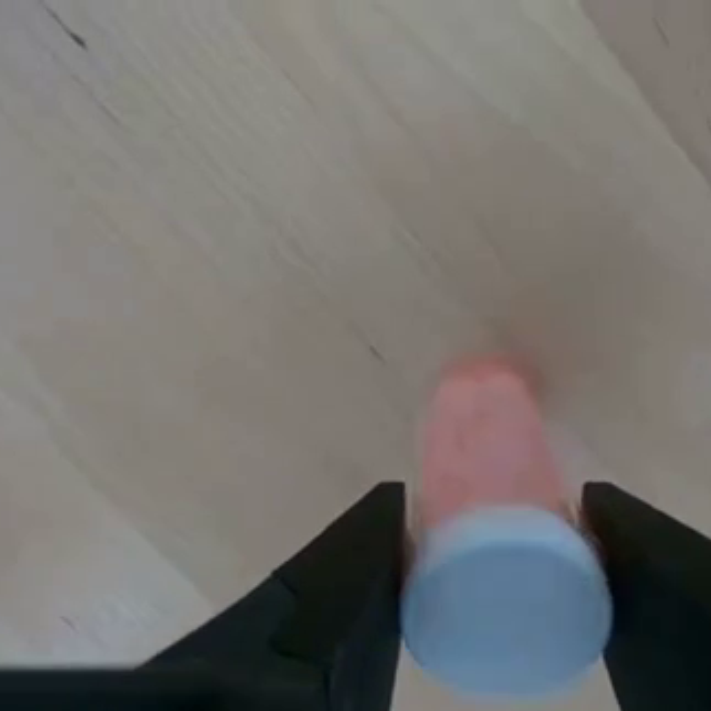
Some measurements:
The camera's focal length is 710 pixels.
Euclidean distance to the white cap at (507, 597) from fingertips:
3.0 centimetres
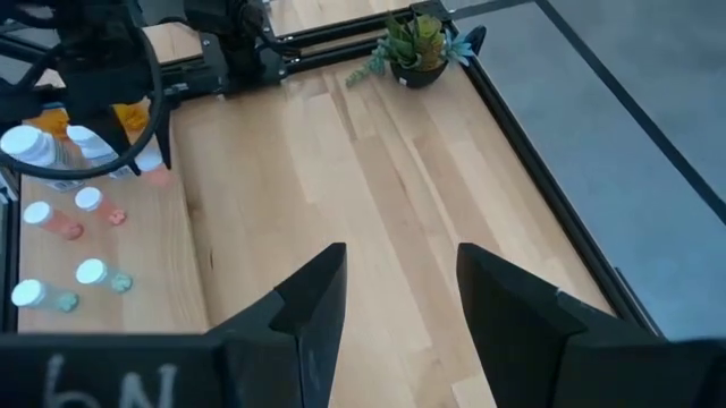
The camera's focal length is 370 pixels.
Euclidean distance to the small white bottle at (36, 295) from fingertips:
42.5 centimetres
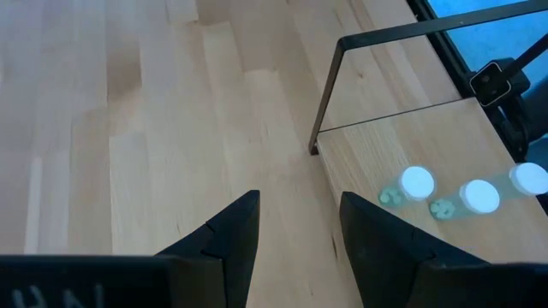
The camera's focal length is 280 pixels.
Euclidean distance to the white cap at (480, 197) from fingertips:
18.8 centimetres
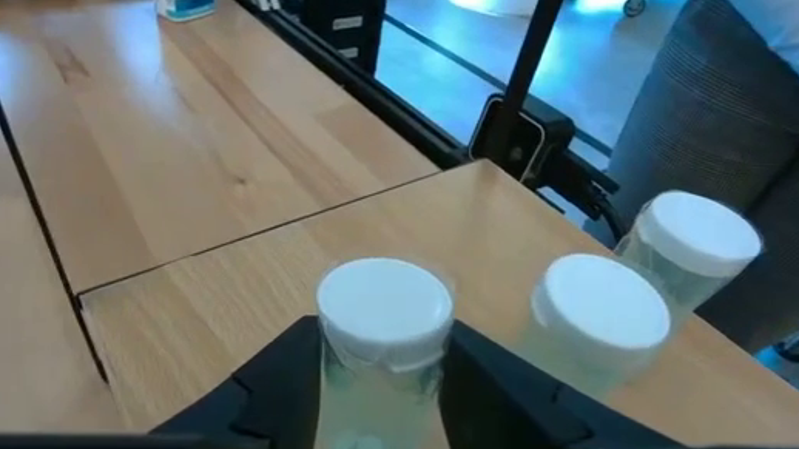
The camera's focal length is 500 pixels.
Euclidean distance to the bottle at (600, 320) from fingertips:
4.6 centimetres
